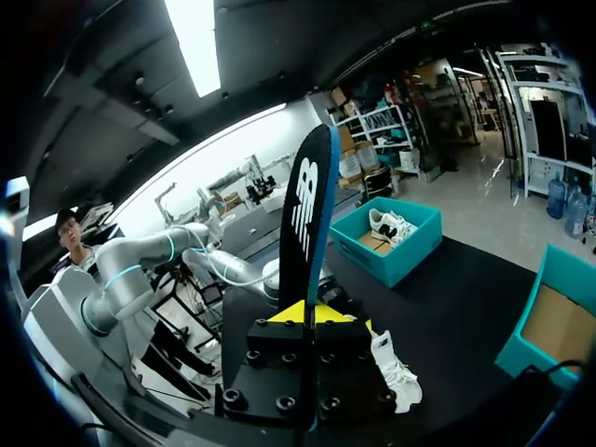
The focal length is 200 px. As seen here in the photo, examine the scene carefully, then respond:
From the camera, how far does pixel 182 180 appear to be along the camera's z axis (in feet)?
12.69

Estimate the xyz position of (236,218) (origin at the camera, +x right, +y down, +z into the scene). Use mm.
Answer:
(-1590, -231, 3949)

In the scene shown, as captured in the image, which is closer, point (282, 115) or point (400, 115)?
point (400, 115)

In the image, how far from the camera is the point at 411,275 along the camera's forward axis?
58.5cm

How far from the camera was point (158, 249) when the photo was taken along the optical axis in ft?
1.49

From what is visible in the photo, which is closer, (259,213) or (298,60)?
(259,213)

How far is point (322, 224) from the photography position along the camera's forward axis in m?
0.10

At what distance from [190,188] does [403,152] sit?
4.66 metres

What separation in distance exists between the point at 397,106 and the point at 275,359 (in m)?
3.52

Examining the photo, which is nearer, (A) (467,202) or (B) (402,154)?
(A) (467,202)

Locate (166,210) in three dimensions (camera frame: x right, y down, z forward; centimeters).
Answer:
(-150.2, -19.0, 162.3)

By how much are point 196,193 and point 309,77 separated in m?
4.12

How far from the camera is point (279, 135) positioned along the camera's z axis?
170.75 inches

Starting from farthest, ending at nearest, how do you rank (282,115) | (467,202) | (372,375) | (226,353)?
(282,115) → (467,202) → (226,353) → (372,375)

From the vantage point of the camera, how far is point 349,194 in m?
1.59

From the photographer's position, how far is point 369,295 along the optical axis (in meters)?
0.60

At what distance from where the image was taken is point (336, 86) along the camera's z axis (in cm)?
403.6

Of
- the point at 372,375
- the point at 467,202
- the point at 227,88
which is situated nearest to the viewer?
the point at 372,375

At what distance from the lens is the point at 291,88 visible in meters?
4.04

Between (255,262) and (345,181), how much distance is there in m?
2.21

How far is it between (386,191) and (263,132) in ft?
12.03

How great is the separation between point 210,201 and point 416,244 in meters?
1.41

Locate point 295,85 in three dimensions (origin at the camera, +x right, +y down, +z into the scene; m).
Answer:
(-0.393, -3.723, 4.052)
